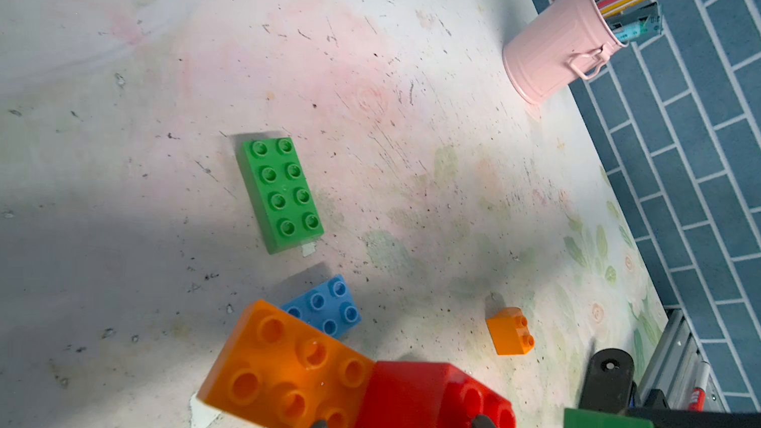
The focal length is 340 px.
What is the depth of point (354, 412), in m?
0.113
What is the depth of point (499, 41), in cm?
46.2
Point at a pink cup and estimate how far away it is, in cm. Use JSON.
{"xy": [566, 43], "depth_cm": 39.7}
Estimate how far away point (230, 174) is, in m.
0.211
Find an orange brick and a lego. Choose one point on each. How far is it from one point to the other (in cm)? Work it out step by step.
Orange brick: pixel (287, 377), depth ~ 10.4 cm
Lego: pixel (291, 226), depth ~ 20.3 cm
Offset in the image plane ~ 5.4 cm
Depth offset = 20.3 - 10.4 = 9.9 cm
Distance = sqrt(offset in the image plane**2 + depth offset**2) = sqrt(5.4**2 + 9.9**2) = 11.3 cm
